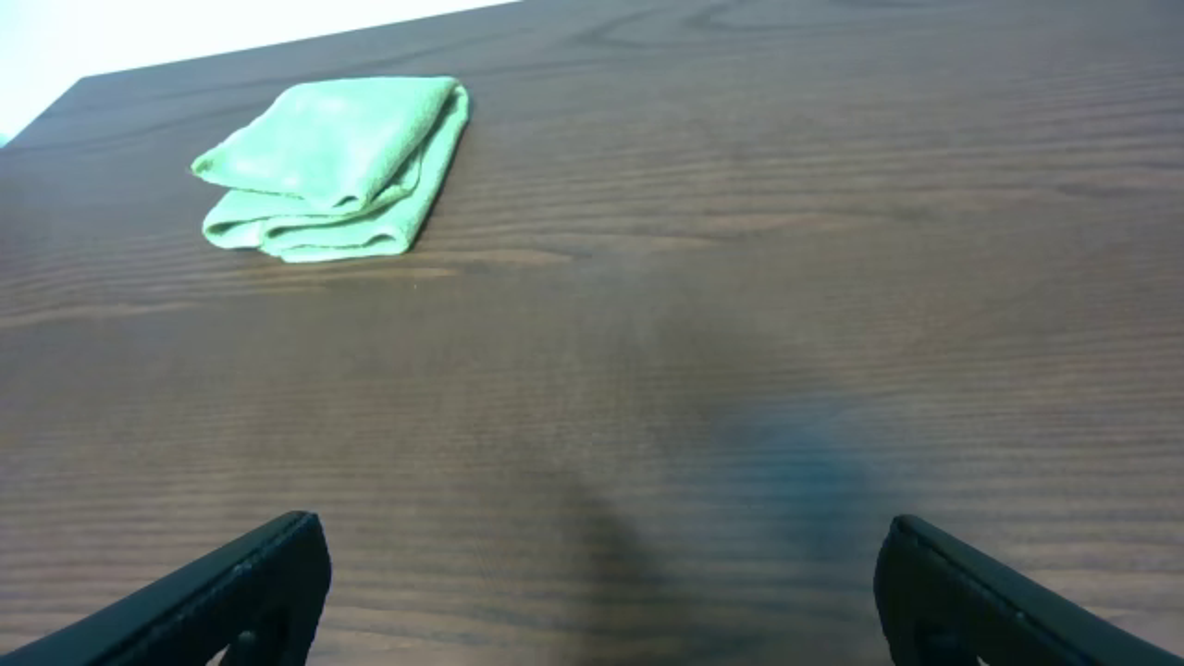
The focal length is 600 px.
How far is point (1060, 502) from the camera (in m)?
0.20
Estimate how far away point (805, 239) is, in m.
0.29
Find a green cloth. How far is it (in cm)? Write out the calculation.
Pixel: (330, 169)
Opposite edges: (207, 180), (450, 160)
Size in pixels = sqrt((450 - 207)^2 + (180 - 160)^2) = 244 px
Actual size: about 14.7 cm
Depth = focal length * actual size / size in pixels = 600 * 14.7 / 244 = 36.1 cm
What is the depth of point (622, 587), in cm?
20.5
